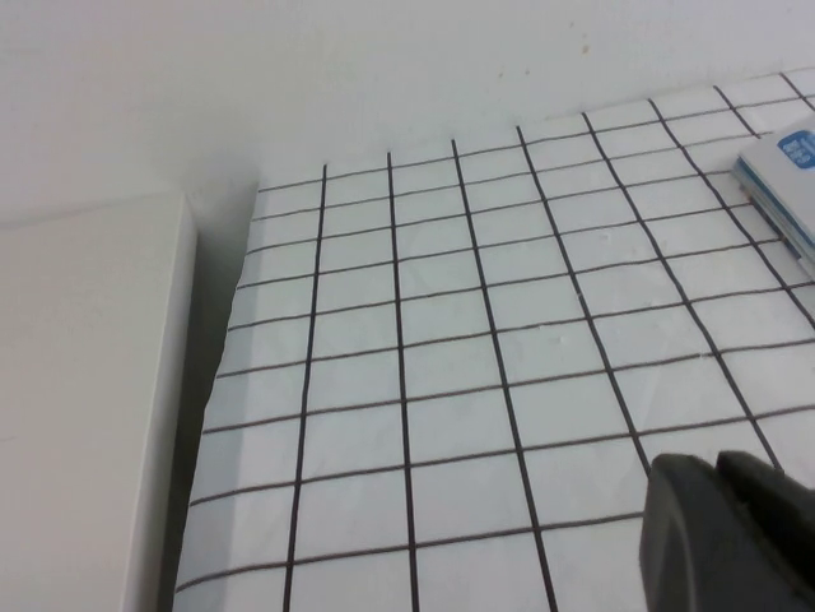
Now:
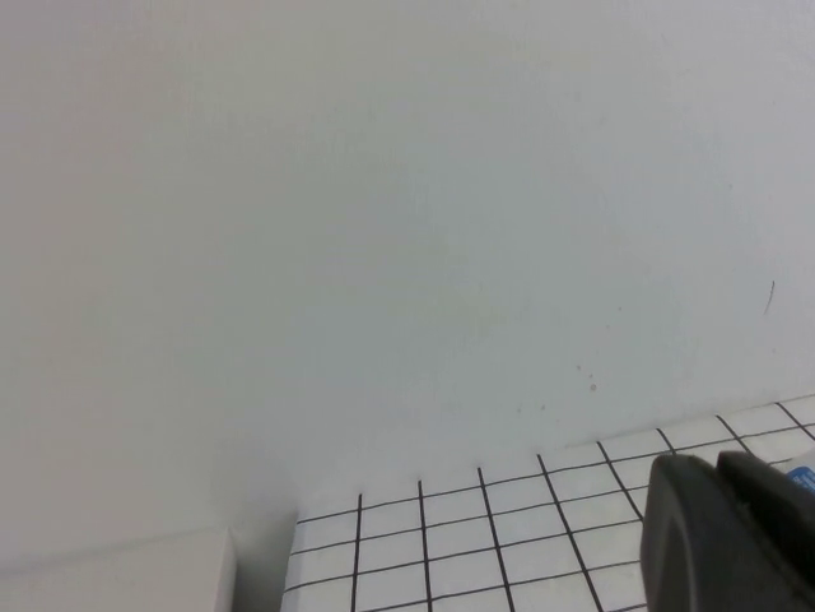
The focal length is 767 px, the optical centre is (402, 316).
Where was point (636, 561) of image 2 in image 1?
[611, 226]
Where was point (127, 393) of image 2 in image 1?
[55, 34]
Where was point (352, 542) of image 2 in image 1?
[316, 209]
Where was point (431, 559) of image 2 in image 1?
[398, 225]
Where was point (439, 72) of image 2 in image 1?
out of view
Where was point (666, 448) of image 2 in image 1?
[655, 118]
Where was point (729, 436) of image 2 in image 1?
[724, 107]
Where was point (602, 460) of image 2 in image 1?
[586, 131]
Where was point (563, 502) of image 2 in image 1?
[540, 174]
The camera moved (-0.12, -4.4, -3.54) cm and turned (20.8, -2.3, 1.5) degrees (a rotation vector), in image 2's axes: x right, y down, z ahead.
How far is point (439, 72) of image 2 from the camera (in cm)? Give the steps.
Match in image 1: out of view, so can't triangulate
Depth ≈ 52.3 cm
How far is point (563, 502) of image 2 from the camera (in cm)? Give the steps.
Match in image 1: (540, 174)
Lens distortion: small
With the camera's turn undone = (540, 174) rotated by (-20.8, 2.3, -1.5) degrees = (572, 451)
Disparity in y = 451 − 502 = -51 px
Pixels from centre = 451 − 316 = 135 px
Depth = (focal length × move down − pixels from centre × move ahead) / disparity = (767 × (-4.4) − 135 × (-3.54)) / (-51) = (-3374.8 − (-477.9)) / (-51) = -2896.9 / (-51) = 56.8 cm
